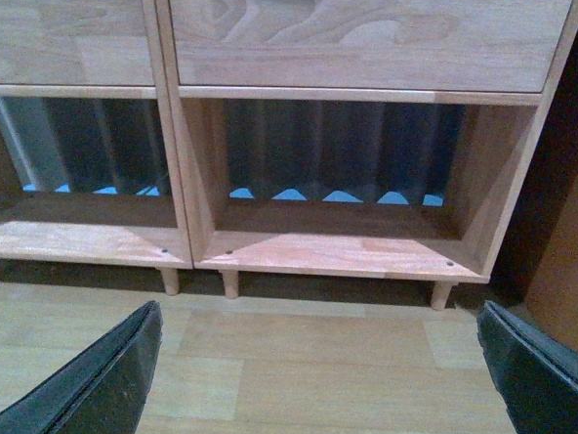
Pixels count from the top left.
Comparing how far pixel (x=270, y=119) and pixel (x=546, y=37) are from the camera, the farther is pixel (x=270, y=119).
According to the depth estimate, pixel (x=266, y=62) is 58 centimeters from the camera.
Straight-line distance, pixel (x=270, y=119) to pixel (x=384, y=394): 65 centimeters.
